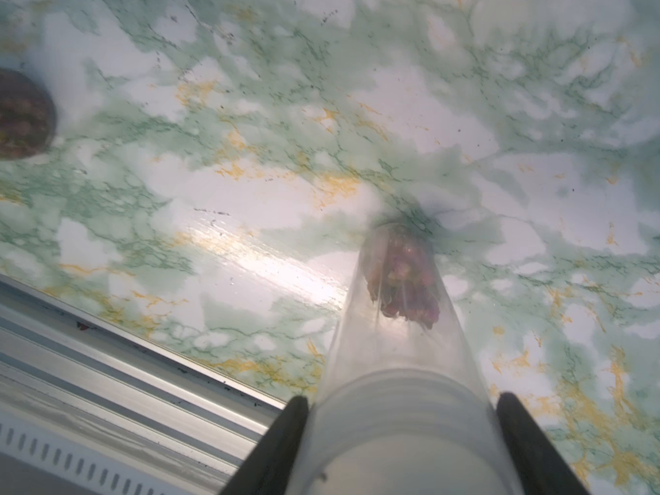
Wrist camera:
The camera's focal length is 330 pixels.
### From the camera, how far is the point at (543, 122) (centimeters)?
The depth is 21.4cm.

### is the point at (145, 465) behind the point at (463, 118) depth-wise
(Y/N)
Y

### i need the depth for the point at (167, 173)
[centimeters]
Estimated at 27.6cm.

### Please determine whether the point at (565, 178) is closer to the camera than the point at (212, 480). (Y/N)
N

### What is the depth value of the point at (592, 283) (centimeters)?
The camera is 23.1cm from the point at (592, 283).

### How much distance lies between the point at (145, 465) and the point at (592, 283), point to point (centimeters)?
Roughly 40.9cm.

